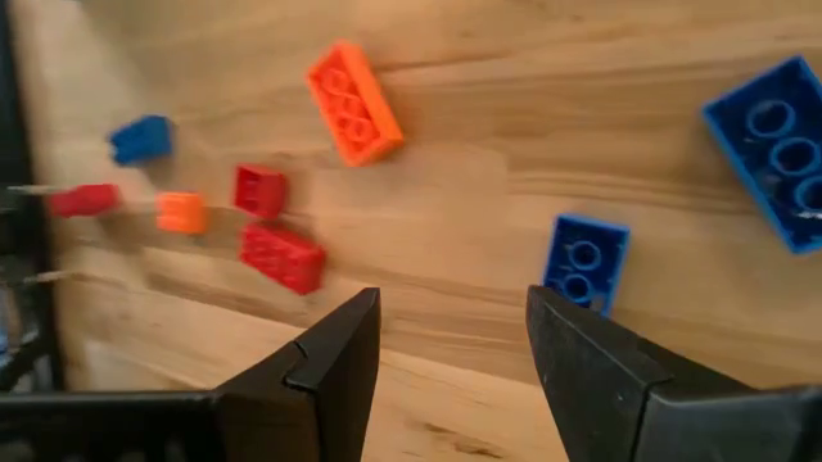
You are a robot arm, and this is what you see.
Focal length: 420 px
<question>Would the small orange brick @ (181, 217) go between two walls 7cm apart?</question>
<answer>yes</answer>
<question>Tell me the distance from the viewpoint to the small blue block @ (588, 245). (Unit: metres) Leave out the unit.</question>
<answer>0.197</answer>
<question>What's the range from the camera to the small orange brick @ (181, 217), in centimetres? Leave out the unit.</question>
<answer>34.1</answer>
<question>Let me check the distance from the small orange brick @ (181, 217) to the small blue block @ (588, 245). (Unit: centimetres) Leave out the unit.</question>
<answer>31.1</answer>
